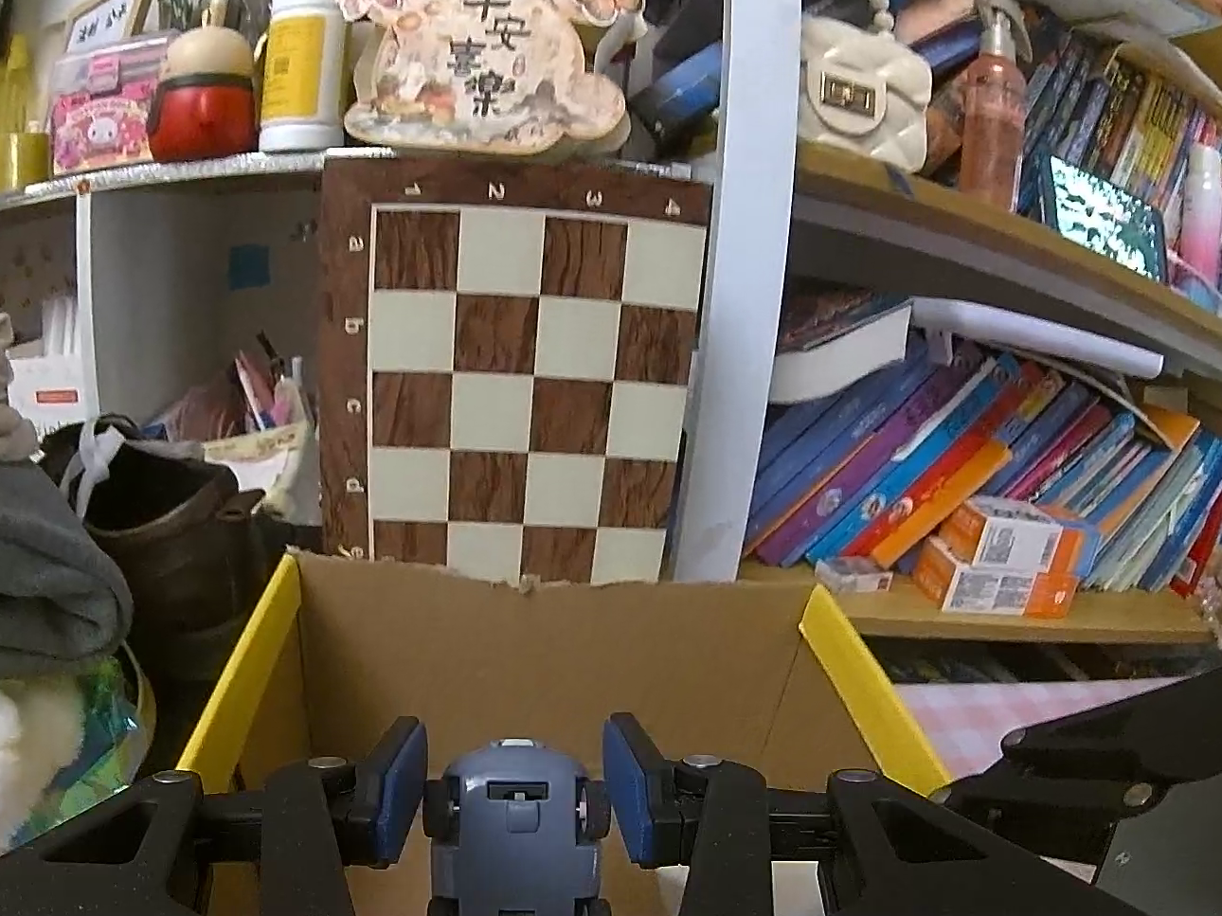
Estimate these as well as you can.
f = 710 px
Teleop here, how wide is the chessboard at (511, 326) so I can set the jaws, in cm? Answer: 14.4 cm
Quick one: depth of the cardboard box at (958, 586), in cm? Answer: 45.0 cm
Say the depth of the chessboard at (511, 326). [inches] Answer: 10.0 in
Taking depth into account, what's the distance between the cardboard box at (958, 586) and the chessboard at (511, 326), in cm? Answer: 39.6 cm
